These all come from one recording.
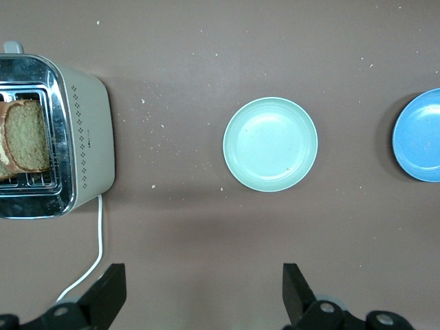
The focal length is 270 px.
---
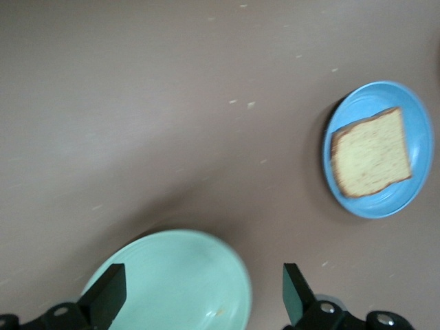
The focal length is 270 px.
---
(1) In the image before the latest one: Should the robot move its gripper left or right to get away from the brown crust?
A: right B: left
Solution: A
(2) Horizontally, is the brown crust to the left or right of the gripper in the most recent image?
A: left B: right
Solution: B
